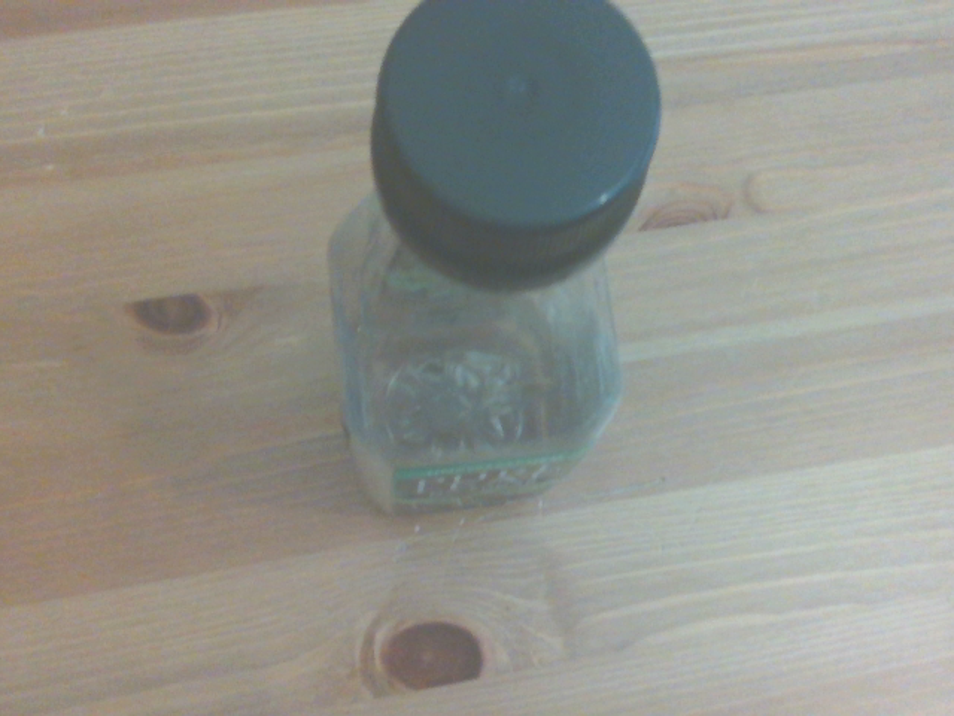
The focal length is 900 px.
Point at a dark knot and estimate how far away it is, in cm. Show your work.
Location: (430, 651)
Edge pixels: (384, 663), (479, 645)
Size in pixels = √((479 - 384)² + (663 - 645)²) = 97 px
Physical size ≈ 2.9 cm
Distance from the camera = focal length · physical size / size in pixels = 900 · 2.9 / 97 = 26.9 cm
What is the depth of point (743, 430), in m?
0.303
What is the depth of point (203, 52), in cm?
32.9
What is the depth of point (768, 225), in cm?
32.6
